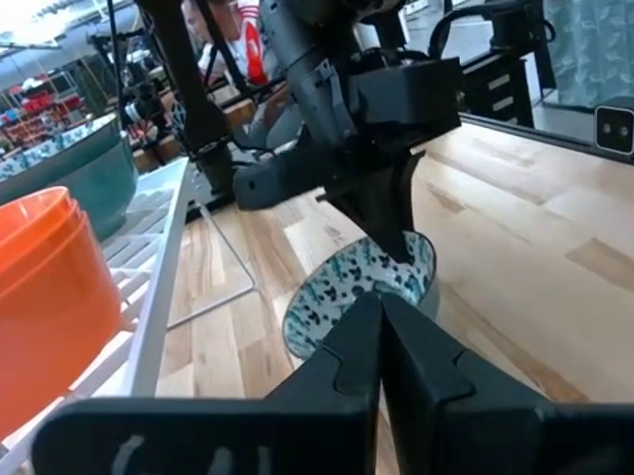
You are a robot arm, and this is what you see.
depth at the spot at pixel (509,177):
454 mm.
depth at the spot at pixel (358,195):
301 mm.
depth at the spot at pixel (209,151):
707 mm.
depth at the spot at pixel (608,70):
2578 mm.
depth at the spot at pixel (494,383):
61 mm.
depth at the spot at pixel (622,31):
2399 mm.
